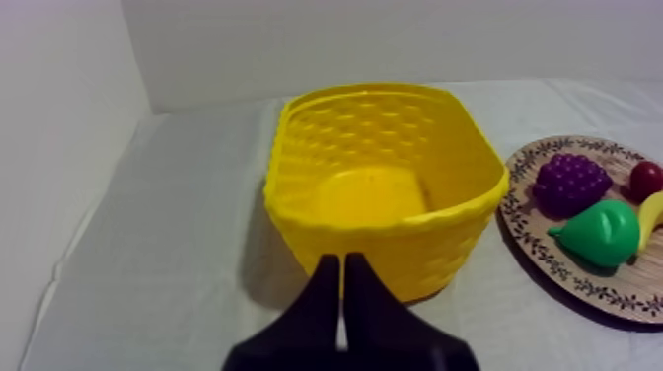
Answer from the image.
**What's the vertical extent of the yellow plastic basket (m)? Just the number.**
0.114

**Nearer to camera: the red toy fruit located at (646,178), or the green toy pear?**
green toy pear

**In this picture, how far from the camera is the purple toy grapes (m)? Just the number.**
0.357

